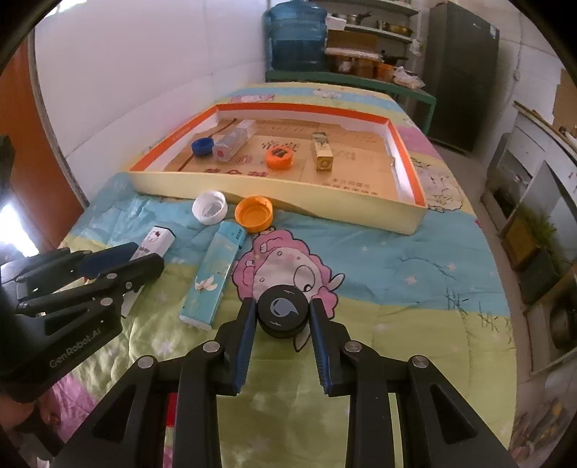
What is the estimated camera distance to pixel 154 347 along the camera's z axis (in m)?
0.117

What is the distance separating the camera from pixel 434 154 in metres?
0.282

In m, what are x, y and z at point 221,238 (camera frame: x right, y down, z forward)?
(-0.046, -0.006, 0.160)

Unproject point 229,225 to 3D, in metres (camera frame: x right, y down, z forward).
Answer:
(-0.042, -0.016, 0.167)

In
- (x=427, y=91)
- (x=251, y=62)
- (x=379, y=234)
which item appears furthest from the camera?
(x=427, y=91)

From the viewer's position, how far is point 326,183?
215 millimetres

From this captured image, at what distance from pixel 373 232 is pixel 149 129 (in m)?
0.404

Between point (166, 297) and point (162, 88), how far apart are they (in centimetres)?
41.2

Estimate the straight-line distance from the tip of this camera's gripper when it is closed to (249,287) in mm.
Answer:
31

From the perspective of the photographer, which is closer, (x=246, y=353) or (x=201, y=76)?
(x=246, y=353)

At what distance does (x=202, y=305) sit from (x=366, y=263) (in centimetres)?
11.7

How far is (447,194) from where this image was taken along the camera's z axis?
0.701ft

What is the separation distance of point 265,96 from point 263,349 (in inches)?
22.16

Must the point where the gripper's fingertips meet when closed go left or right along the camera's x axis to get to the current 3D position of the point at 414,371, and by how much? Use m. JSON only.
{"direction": "right", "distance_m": 0.045}

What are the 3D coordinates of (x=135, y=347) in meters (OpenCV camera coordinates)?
(-0.102, 0.070, 0.115)

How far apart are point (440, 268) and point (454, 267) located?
0.057ft

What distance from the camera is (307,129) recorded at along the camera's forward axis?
0.302 metres

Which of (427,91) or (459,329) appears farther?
(427,91)

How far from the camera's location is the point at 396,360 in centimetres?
7.2

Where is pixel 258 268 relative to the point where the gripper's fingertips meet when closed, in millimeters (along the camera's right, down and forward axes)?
(-19, -21, 27)

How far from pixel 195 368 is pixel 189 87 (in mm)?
543

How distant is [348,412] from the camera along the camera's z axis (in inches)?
3.71

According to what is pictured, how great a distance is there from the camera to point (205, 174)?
0.576ft

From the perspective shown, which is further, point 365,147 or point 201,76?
point 201,76

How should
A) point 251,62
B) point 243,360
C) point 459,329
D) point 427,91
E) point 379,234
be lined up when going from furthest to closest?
point 427,91 > point 251,62 > point 379,234 > point 459,329 > point 243,360

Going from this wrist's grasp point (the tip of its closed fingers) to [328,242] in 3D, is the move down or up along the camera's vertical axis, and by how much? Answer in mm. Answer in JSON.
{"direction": "up", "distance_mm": 40}

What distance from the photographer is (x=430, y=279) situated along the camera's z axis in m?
0.146
